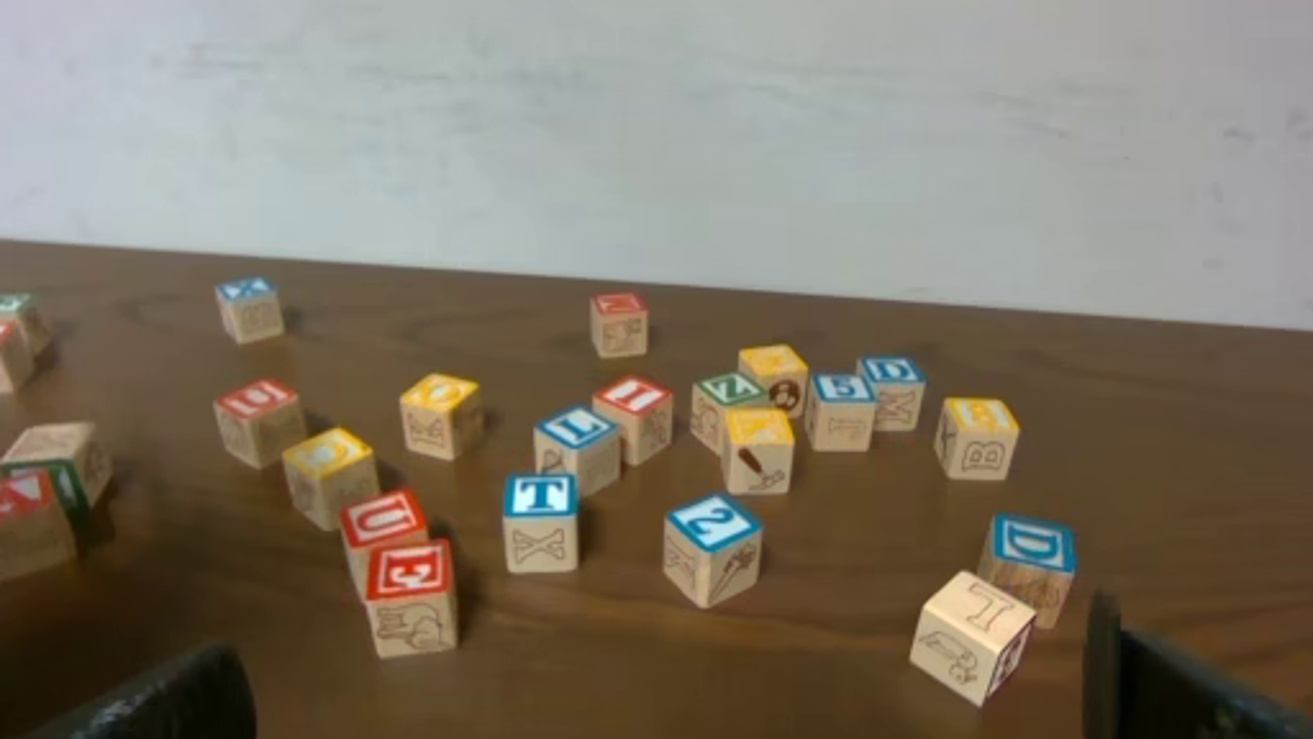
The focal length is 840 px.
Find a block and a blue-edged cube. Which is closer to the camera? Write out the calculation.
Block: at (973, 619), depth ≈ 29.8 cm
Blue-edged cube: at (542, 496), depth ≈ 34.8 cm
Comparison: 29.8 < 34.8
Closer to the camera: block
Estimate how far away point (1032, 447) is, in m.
0.445
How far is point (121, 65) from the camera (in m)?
0.589
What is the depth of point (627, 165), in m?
0.584
